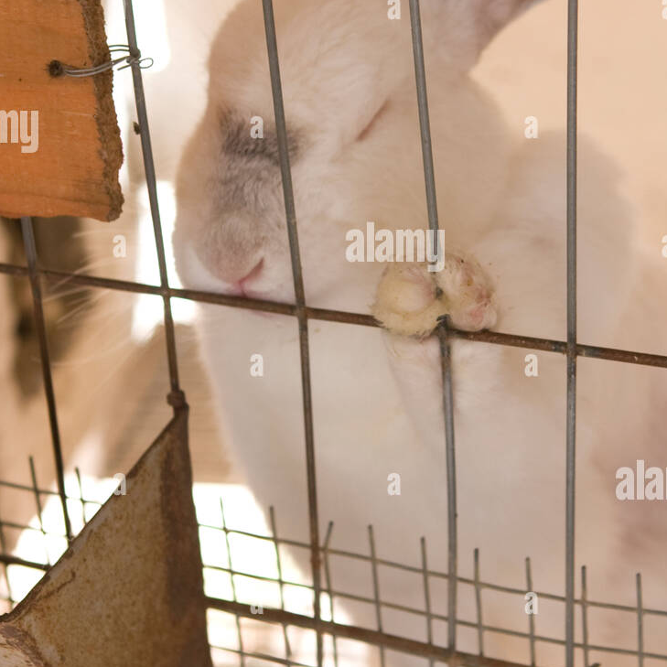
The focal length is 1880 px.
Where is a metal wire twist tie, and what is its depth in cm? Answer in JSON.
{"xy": [106, 67], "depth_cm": 56.1}
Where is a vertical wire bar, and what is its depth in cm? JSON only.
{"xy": [303, 358], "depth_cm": 60.7}
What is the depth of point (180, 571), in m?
0.66
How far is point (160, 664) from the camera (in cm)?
64.5
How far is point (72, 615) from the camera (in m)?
0.58
